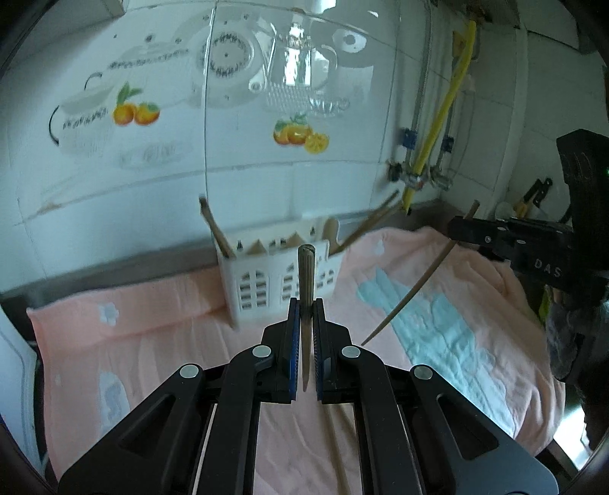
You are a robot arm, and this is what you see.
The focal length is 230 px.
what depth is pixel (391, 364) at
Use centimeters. 31.5 cm
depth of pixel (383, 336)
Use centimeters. 36.1 cm
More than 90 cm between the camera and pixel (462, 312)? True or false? false
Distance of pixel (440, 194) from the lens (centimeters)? 63.2 cm
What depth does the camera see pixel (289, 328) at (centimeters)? 9.3 cm
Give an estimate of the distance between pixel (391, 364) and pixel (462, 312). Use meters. 0.224 m
